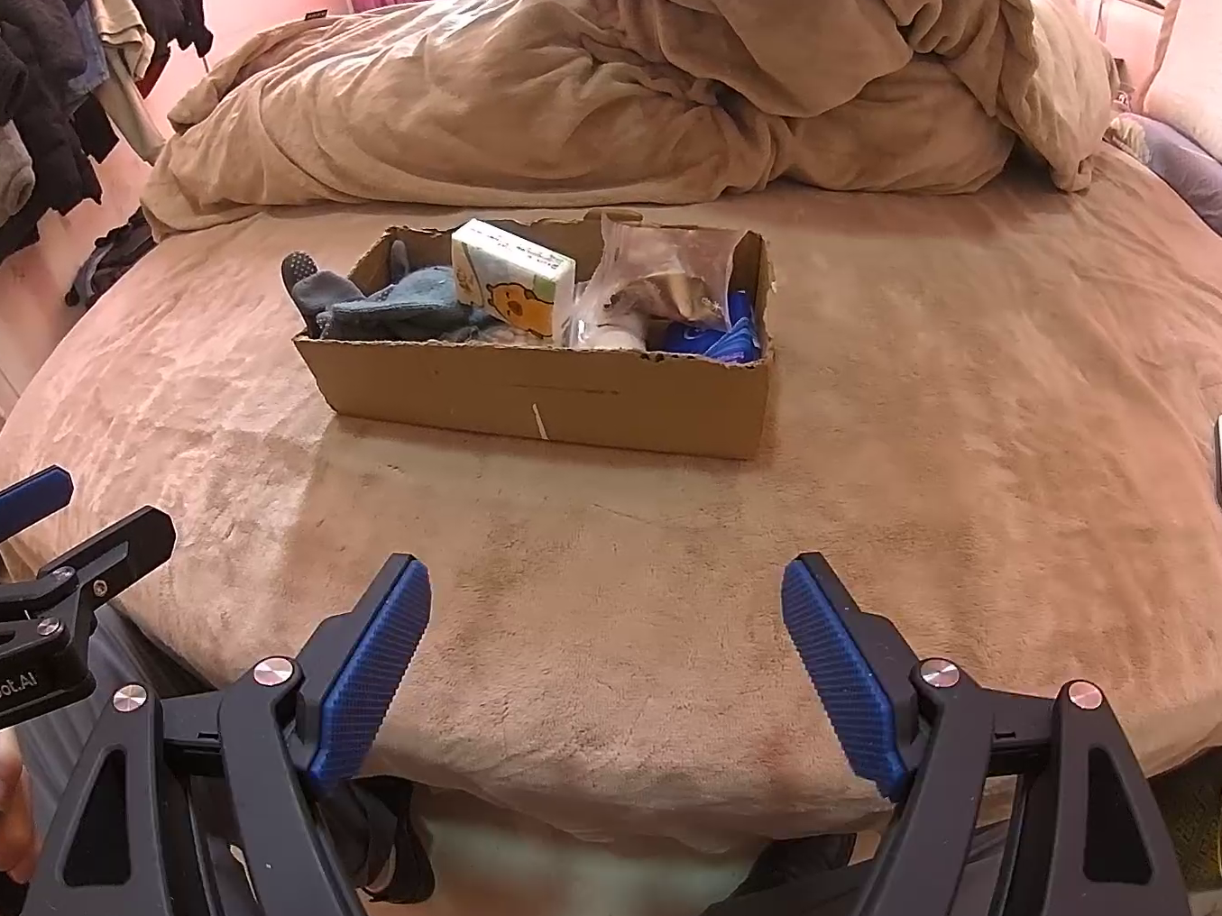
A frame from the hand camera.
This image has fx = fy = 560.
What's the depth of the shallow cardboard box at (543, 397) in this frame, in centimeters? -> 26.8 centimeters.
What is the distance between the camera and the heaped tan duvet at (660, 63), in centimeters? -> The camera is 45.7 centimeters from the heaped tan duvet at (660, 63).
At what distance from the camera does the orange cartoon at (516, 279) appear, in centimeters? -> It's about 26.4 centimeters away.
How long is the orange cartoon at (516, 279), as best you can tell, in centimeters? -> I'd say 6.9 centimeters.
